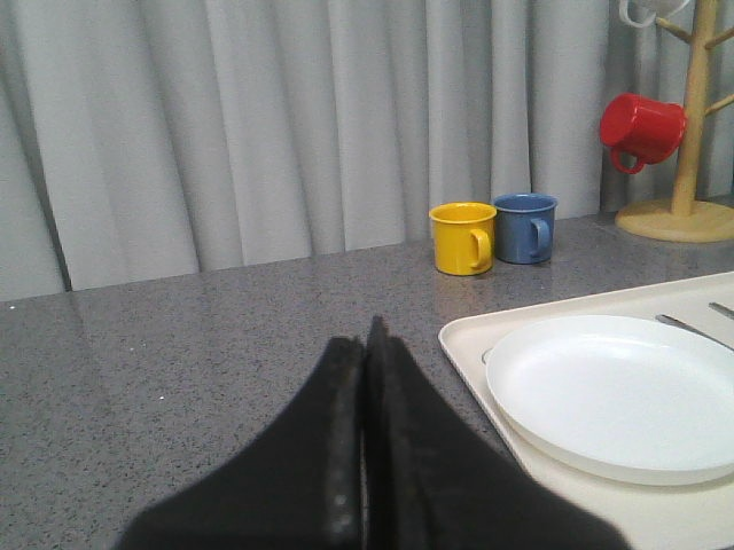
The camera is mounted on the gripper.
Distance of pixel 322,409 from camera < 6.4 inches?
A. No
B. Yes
B

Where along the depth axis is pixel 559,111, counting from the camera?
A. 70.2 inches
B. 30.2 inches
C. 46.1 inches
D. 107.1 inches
B

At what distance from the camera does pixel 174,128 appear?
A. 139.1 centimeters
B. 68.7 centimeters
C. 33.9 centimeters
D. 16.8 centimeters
B

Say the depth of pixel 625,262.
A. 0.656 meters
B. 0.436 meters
A

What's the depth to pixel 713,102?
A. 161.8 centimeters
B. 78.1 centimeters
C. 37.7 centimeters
B

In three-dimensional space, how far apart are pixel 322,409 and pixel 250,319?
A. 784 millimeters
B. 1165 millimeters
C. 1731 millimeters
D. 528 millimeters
D

